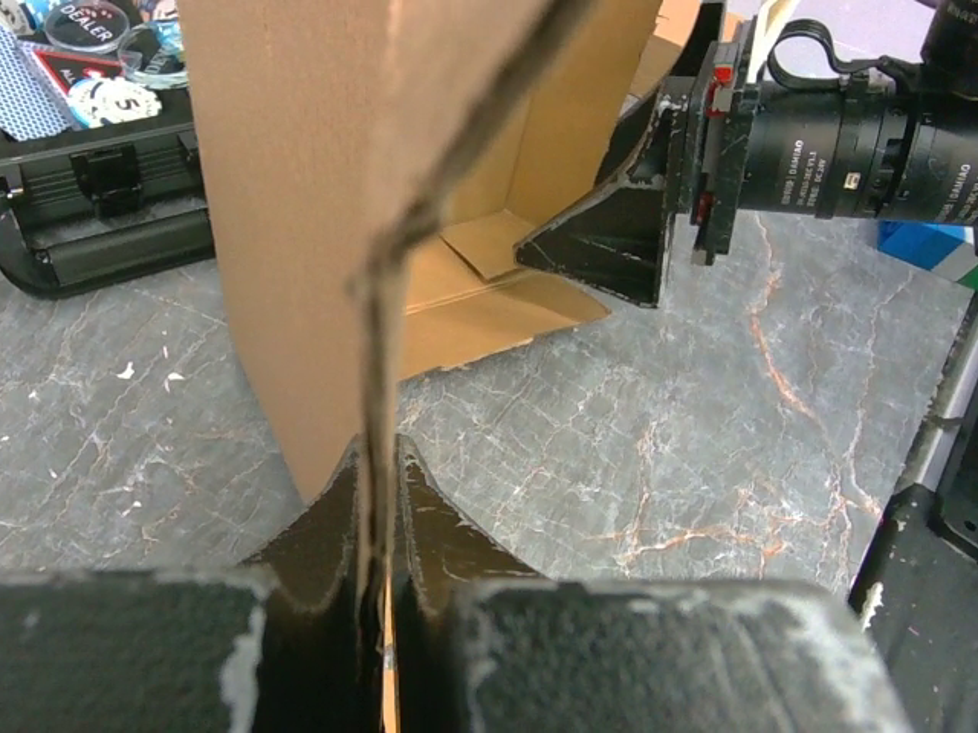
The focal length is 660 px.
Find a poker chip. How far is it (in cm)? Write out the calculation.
Position in the image: (104, 100)
Opposite edges: (70, 106), (153, 92)
Apparent size = sqrt((153 - 70)^2 + (106 - 92)^2) = 84 px
Physical size: about 4.7 cm
Depth = focal length * physical size / apparent size = 660 * 4.7 / 84 = 36.9 cm
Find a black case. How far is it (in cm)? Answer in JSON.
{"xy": [11, 190], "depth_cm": 33.7}
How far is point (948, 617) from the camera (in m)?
0.328
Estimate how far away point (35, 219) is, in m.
0.364
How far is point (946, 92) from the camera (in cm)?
24.5
